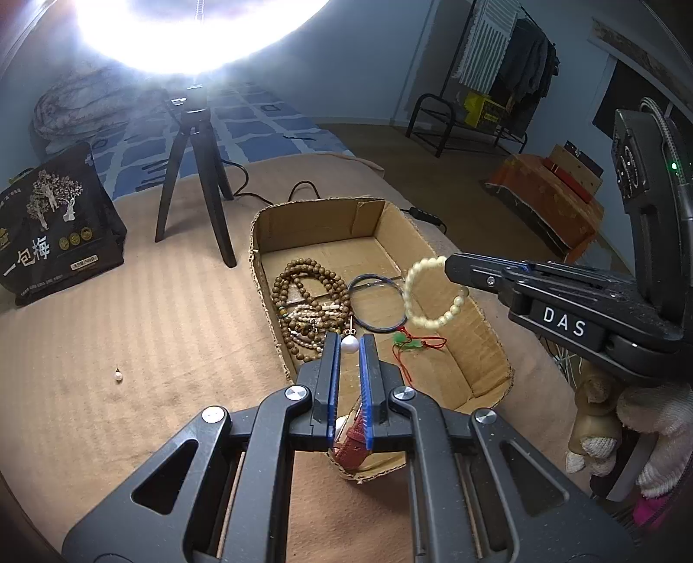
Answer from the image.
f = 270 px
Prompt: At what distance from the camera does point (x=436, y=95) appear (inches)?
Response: 71.0 in

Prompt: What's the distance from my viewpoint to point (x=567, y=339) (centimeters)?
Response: 7.1 cm

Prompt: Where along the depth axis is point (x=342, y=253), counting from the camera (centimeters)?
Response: 32.8 cm

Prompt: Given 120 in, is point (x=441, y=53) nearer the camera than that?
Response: Yes

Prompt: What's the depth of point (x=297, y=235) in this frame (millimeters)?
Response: 310 mm

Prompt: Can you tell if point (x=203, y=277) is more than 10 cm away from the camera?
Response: Yes

